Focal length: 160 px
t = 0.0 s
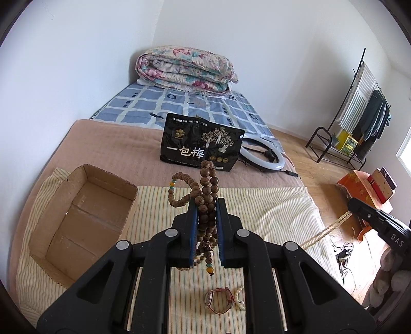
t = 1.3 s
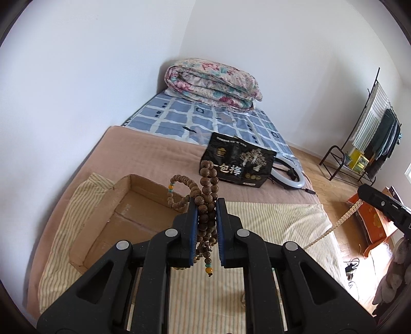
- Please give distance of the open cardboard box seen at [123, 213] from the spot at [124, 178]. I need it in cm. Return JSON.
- {"result_cm": 8.4}
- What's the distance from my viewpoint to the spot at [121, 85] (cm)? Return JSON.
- {"result_cm": 52.3}
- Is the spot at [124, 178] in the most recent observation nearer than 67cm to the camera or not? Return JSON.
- {"result": true}
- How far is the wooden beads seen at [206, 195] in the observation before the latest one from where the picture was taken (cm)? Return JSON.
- {"result_cm": 12.0}
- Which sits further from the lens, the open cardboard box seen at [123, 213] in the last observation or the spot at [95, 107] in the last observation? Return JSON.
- {"result": "spot at [95, 107] in the last observation"}
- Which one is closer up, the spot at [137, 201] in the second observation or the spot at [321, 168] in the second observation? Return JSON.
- {"result": "spot at [137, 201] in the second observation"}
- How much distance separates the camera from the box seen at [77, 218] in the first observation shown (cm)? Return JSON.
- {"result_cm": 24.5}
